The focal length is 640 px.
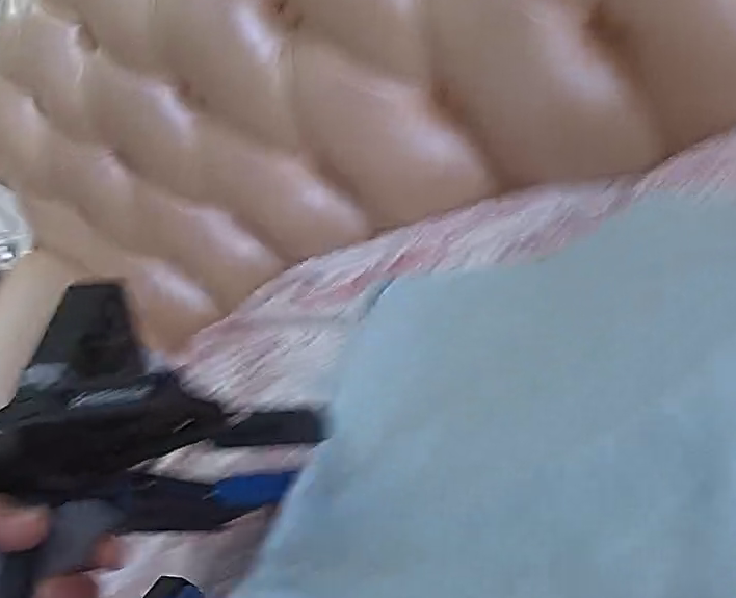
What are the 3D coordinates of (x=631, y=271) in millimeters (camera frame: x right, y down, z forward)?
(115, -14, 265)

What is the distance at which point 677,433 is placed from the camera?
195 millimetres

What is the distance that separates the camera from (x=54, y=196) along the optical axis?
2.372ft

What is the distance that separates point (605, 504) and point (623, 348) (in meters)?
0.066

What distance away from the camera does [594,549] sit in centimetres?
19.0

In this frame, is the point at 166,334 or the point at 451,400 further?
the point at 166,334

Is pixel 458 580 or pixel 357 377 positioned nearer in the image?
pixel 458 580

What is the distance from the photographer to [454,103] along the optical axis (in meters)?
0.458

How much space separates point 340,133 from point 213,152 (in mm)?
140

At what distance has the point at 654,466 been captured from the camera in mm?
194

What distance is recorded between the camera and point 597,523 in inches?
7.71

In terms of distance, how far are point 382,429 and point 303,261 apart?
0.355 metres

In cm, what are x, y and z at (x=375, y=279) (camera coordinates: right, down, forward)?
(0.6, -1.5, 47.5)

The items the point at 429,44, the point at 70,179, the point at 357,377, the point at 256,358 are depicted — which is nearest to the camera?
the point at 357,377

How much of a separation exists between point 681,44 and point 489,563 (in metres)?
0.334

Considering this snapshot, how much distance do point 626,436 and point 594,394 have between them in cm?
2.5

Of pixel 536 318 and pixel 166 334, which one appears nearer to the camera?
pixel 536 318

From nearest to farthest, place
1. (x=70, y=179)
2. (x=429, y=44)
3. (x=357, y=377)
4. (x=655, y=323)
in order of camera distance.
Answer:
(x=655, y=323) < (x=357, y=377) < (x=429, y=44) < (x=70, y=179)

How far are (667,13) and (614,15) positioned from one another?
3.4 cm

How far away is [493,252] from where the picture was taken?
408 millimetres

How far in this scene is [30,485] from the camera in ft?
0.712

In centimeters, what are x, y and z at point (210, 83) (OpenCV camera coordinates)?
(-14.2, -19.2, 53.4)

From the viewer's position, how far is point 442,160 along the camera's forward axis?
1.635 feet
